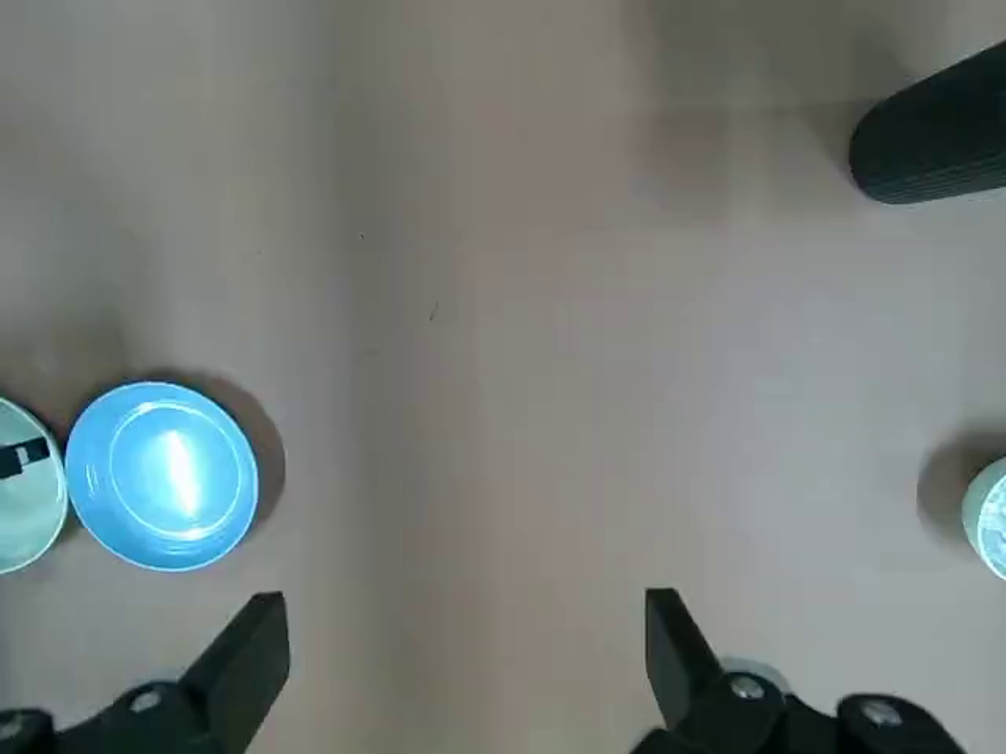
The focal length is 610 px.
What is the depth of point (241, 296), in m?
0.60
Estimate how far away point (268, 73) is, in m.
0.56
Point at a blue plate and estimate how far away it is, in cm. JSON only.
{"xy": [162, 472], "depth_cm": 63.1}
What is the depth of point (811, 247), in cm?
57.1
